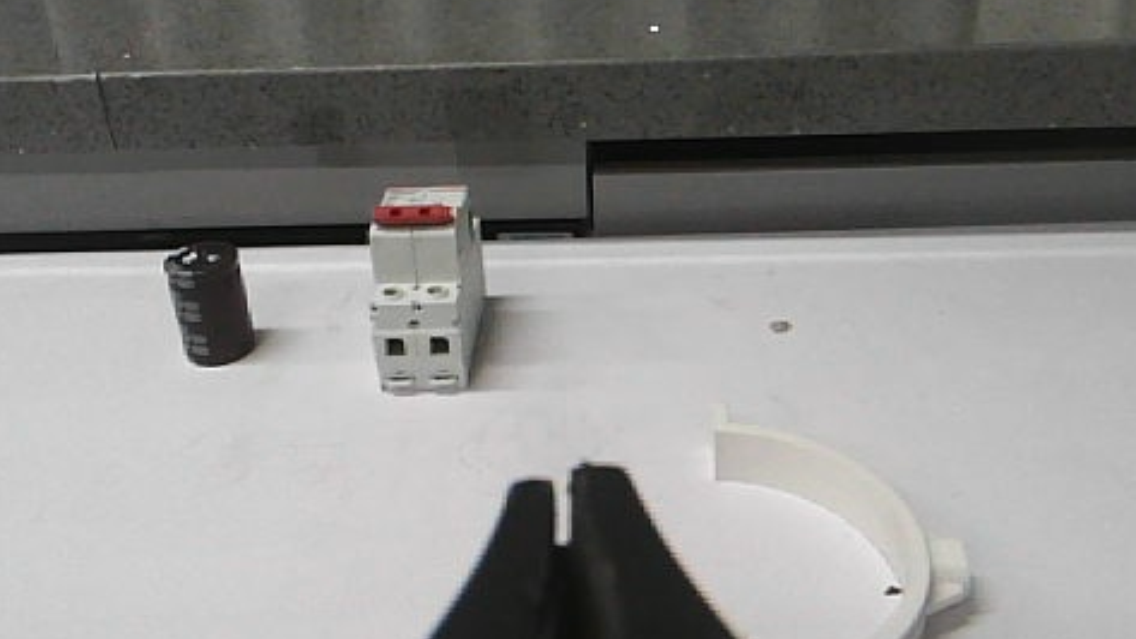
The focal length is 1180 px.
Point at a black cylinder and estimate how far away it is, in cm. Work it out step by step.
Position in the image: (210, 306)
Edges: (197, 243), (223, 365)
Size in the image = sqrt((223 - 197)^2 + (365 - 243)^2) = 125 px
Physical size: about 5.3 cm
Distance = focal length * physical size / size in the image = 1180 * 5.3 / 125 = 50.0 cm
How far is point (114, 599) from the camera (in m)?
0.382
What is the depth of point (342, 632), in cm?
36.3
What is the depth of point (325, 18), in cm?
63.0
